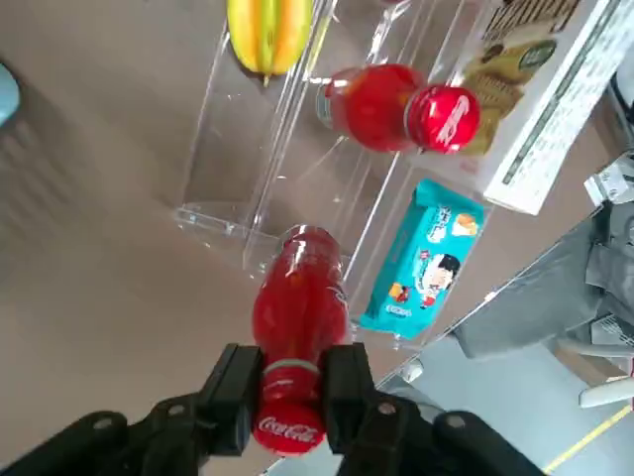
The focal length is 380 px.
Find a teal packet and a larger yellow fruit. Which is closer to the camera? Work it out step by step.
Teal packet: pixel (421, 263), depth: about 27.1 cm
Larger yellow fruit: pixel (267, 30), depth: about 30.7 cm
Depths: 27.1 < 30.7
Closer: teal packet
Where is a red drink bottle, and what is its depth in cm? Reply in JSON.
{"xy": [300, 302], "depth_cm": 15.5}
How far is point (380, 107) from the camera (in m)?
0.20
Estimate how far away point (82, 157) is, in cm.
37.4
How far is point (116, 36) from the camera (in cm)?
34.3
